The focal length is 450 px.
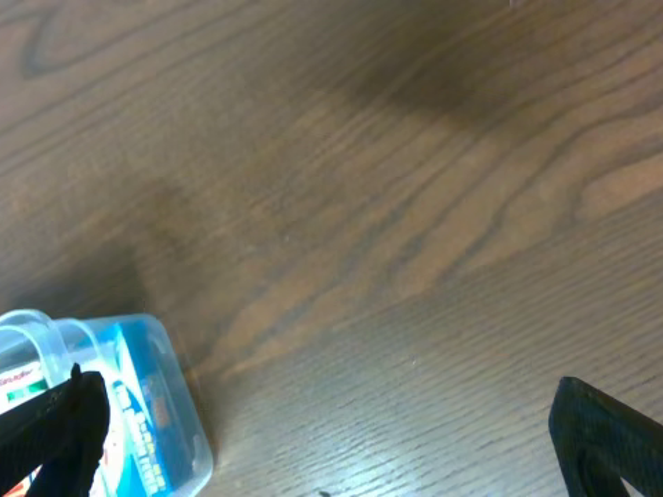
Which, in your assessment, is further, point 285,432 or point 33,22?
point 33,22

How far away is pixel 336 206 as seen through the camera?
0.261 m

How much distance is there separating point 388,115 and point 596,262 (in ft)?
0.442

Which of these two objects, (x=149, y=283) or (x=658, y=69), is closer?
(x=658, y=69)

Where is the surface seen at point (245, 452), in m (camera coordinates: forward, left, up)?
(0.270, 0.052, -0.123)

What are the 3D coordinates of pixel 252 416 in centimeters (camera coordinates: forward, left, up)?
(27.0, 4.8, -10.1)

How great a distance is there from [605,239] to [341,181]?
0.142m

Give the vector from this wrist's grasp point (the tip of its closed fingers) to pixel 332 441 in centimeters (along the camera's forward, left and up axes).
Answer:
(16.3, -0.1, -7.7)

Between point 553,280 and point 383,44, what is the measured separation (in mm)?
161

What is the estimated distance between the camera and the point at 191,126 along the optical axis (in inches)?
11.17

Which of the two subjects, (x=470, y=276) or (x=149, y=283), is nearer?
(x=470, y=276)

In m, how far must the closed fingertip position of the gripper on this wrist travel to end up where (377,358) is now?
0.163

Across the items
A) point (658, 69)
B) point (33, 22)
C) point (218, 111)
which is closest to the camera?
point (658, 69)

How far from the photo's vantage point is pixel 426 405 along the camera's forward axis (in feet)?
0.809

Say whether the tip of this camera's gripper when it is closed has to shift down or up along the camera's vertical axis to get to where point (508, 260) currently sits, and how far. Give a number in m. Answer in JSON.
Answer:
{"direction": "up", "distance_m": 0.028}

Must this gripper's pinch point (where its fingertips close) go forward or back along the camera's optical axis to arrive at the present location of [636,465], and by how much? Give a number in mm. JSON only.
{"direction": "back", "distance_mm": 24}

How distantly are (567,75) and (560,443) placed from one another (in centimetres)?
20.7

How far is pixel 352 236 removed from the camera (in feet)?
0.846

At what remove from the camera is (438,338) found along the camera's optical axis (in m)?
0.246

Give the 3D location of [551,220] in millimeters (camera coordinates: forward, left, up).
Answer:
(234, -115, 15)

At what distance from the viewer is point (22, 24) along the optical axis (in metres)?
0.317

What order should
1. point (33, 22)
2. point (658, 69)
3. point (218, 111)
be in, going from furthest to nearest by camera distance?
point (33, 22) → point (218, 111) → point (658, 69)

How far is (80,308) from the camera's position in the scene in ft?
0.983

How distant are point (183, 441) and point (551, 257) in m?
0.229

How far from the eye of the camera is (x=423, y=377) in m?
0.247

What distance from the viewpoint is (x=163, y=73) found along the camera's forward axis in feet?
0.949
